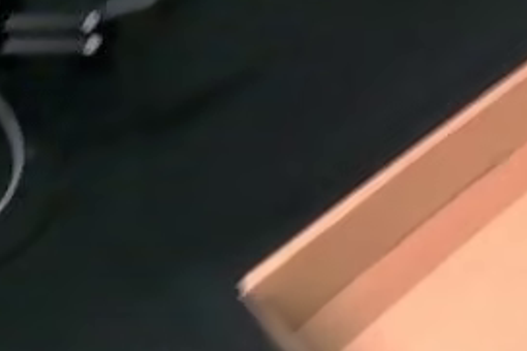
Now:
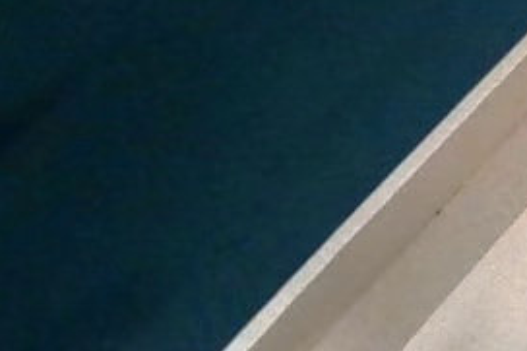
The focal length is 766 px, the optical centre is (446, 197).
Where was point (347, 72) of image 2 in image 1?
[451, 71]
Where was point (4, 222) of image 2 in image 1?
[205, 152]
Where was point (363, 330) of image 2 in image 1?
[444, 225]
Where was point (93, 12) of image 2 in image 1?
[280, 33]
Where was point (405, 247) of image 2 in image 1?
[481, 176]
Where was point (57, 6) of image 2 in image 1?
[256, 30]
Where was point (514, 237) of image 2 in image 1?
out of view
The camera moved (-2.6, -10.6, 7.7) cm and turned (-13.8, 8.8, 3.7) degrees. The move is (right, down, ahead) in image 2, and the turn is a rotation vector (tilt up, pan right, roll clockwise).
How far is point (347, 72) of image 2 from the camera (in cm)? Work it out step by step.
Same point in image 1: (451, 71)
Lens distortion: small
Without the rotation = (451, 71) rotated by (13.8, -8.8, -3.7) degrees = (313, -130)
Disparity in y = -130 - 72 = -202 px
Pixels from centre = -130 - 197 = -327 px
Depth = (focal length * move down - pixels from centre * move ahead) / disparity = (766 * (-10.6) - (-327) * 7.7) / (-202) = (-8119.6 - (-2517.9)) / (-202) = -5601.7 / (-202) = 27.7 cm
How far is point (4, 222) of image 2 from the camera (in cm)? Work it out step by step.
Same point in image 1: (205, 152)
Lens distortion: small
Without the rotation = (205, 152) rotated by (13.8, -8.8, -3.7) degrees = (44, -27)
Disparity in y = -27 - 222 = -249 px
Pixels from centre = -27 - 197 = -224 px
Depth = (focal length * move down - pixels from centre * move ahead) / disparity = (766 * (-10.6) - (-224) * 7.7) / (-249) = (-8119.6 - (-1724.8)) / (-249) = -6394.8 / (-249) = 25.7 cm
